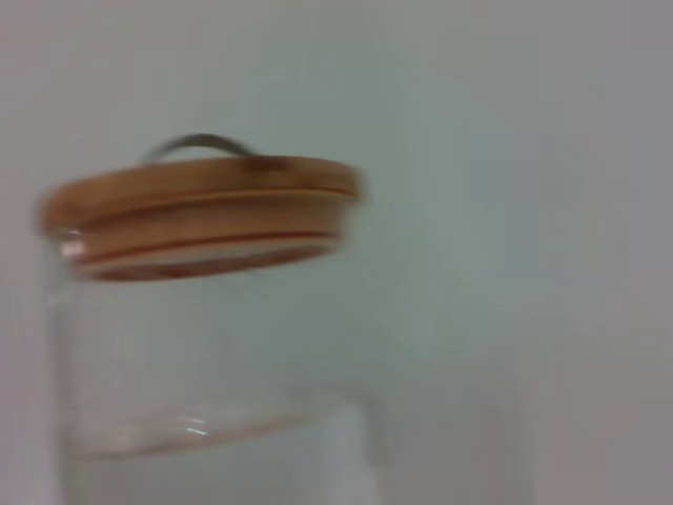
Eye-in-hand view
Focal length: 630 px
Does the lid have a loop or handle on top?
Yes, there is a dark curved loop on top of it.
Tell me how far into the scene the wooden lid at (201,210) sits, measured from the camera.
23.9 cm
Is the spot at pixel (309,235) or is the spot at pixel (154,337) the farther one from the camera?
the spot at pixel (154,337)
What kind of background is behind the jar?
A plain, pale grey background
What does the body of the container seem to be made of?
Clear glass or plastic
Measure how far the wooden lid at (201,210) and the spot at pixel (535,398) are from each other.
22.3 cm
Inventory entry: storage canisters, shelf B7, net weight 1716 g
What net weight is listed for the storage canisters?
1716 g
